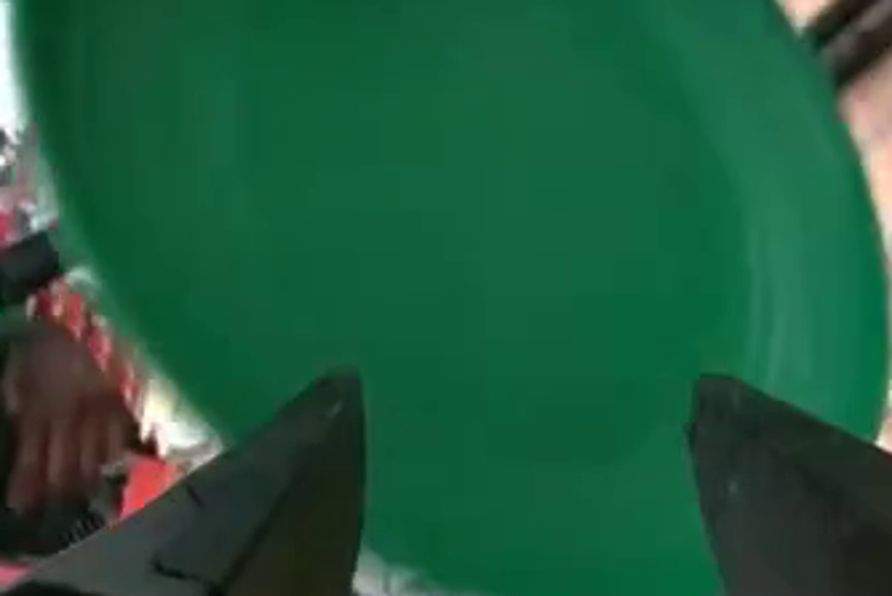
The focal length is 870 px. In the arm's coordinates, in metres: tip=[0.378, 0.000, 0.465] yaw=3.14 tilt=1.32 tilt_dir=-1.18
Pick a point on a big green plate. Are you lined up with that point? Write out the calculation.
Big green plate: at (452, 159)
Going straight down, the gripper lands: right of the picture
Offset right in the picture ≈ -0.054 m
Offset up in the picture ≈ 0.121 m
Picture right, in the arm's axes = (cos(yaw), sin(yaw)) = (cos(3.14), sin(3.14)) = (-1.000, 0.002)
Picture up, in the arm's axes = (-sin(yaw), cos(yaw)) = (-0.002, -1.000)
Move = offset right × picture right + offset up × picture up = -0.054 × (-1.000, 0.002) + 0.121 × (-0.002, -1.000) = (0.054, -0.121) m
Goal = tip + move = (0.378, 0.000) + (0.054, -0.121) = (0.432, -0.121) m
Distance to move = √(0.054² + (-0.121)²) = 0.133 m
Lined up (within 0.02 m)? 0.133 ≥ 0.02, so no
